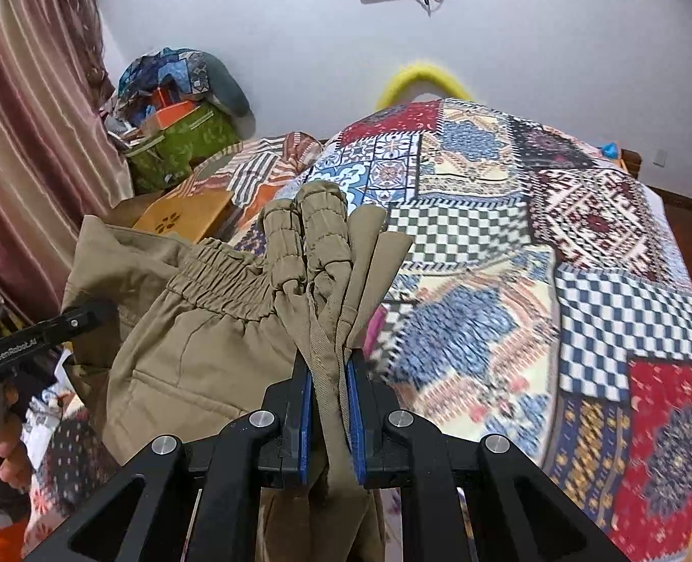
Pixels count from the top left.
Checking: how far is the patchwork bed at <537, 261> from my camera right now (cm)? Reply in plain English. Seen from the camera, the patchwork bed at <537, 261> lies at a depth of 29.2 centimeters.
As seen in the photo, which lies farther from the camera: the point at <291, 316> or the point at <445, 454>? Reply in plain English. Out of the point at <291, 316> and the point at <445, 454>, the one further from the camera is the point at <291, 316>.
What distance separates the point at <333, 220> from the camera (cm)? Reply in plain English. The distance from the camera to the point at <333, 220> is 14.2 centimeters.
Length of the straight line joining the patchwork bed at <537, 261> and the point at <480, 417> (cm)? Reply in plain English. The estimated distance from the point at <480, 417> to the patchwork bed at <537, 261> is 17.9 centimeters.
The point at <154, 40> is how far from the camera (cm)? Reply in plain English. The photo places the point at <154, 40> at a depth of 111.0 centimeters.
Depth to the point at <493, 44>, please. Answer in cm. Reply in plain English. The camera is separated from the point at <493, 44> by 87.9 centimeters.
how far away is the point at <480, 417> from the camera in this shot
Answer in cm. Reply in plain English. The estimated depth of the point at <480, 417> from the camera is 21.2 centimeters.
